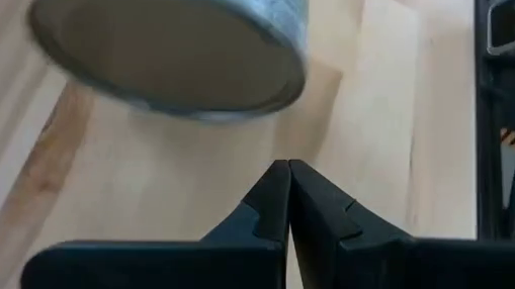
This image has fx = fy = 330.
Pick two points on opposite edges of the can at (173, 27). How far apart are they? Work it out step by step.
Actual size ≈ 7.5 cm
Edge pixels: (30, 27), (306, 27)
Size in the image = 306 - 30 = 276 px
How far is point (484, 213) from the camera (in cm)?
19.4
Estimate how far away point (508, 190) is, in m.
0.203
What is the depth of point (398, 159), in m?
0.184
